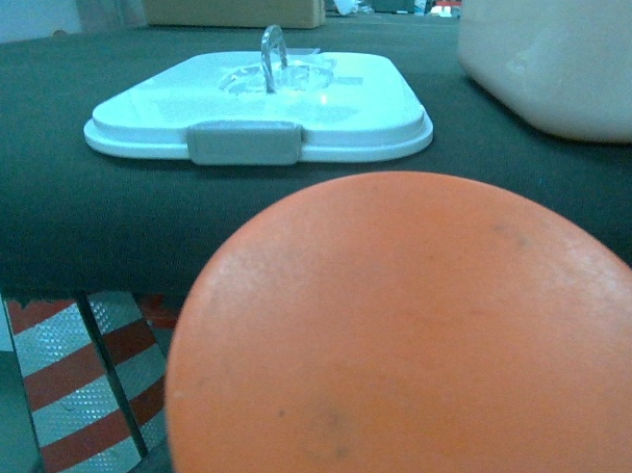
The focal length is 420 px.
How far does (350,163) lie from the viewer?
0.840ft

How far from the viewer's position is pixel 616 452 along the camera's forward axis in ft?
0.162

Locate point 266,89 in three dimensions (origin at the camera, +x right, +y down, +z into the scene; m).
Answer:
(-0.041, -0.118, 0.342)

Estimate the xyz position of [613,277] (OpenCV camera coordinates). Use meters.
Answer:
(0.047, 0.006, 0.065)

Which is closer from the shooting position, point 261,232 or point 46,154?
point 261,232

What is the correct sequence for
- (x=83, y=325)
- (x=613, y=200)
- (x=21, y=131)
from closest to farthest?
(x=613, y=200), (x=21, y=131), (x=83, y=325)

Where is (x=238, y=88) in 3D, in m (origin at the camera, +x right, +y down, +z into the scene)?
(-0.063, -0.121, 0.349)

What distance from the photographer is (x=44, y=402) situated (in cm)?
65.7

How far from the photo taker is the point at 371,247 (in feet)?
0.226

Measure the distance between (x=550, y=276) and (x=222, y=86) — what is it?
0.341 metres

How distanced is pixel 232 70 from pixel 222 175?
21.6cm

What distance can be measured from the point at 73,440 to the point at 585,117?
2.672 feet

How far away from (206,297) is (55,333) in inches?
26.13

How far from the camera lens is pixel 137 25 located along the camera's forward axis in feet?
3.899

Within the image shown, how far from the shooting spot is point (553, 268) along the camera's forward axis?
0.066 metres

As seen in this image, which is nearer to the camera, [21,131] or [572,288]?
[572,288]

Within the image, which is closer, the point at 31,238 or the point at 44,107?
the point at 31,238

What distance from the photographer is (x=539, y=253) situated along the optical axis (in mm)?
68

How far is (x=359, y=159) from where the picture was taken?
0.839 feet

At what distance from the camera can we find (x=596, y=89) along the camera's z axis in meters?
0.248

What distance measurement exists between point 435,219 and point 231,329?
3.9cm

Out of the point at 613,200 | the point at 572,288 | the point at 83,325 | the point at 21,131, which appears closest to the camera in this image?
the point at 572,288

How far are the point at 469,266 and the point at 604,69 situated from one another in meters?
0.248
